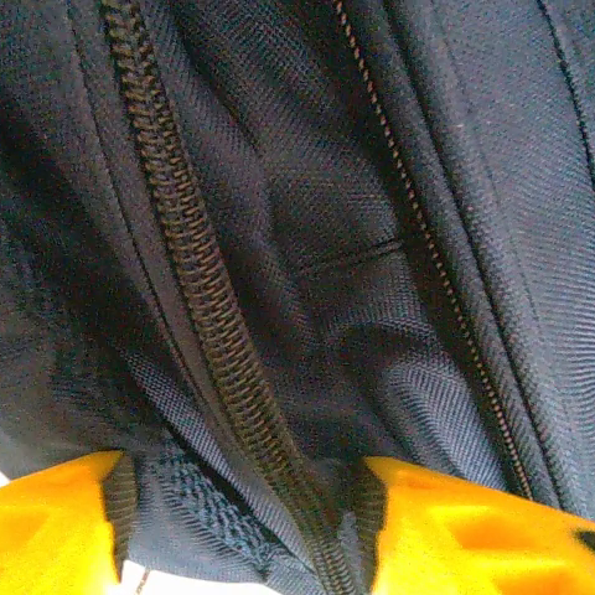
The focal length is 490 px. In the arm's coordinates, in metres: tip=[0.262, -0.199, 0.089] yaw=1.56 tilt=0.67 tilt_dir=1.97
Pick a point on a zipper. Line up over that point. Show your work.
Zipper: at (516, 461)
Spot straight below the gripper: (244, 478)
Error right in the picture ≈ 0.050 m
Error up in the picture ≈ 0.000 m
Picture right, in the arm's axes = (cos(yaw), sin(yaw)) = (cos(1.56), sin(1.56)) = (0.011, 1.000)
Picture up, in the arm's axes = (-sin(yaw), cos(yaw)) = (-1.000, 0.011)
Move = error right * picture right + error up * picture up = 0.050 * (0.011, 1.000) + 0.000 * (-1.000, 0.011) = (0.001, 0.050) m
New position = tip + move = (0.262, -0.199) + (0.001, 0.050) = (0.263, -0.149) m
Distance to move = sqrt(0.001^2 + 0.050^2) = 0.050 m
Lined up to begin with (within 0.02 m)? 0.050 >= 0.02, so no
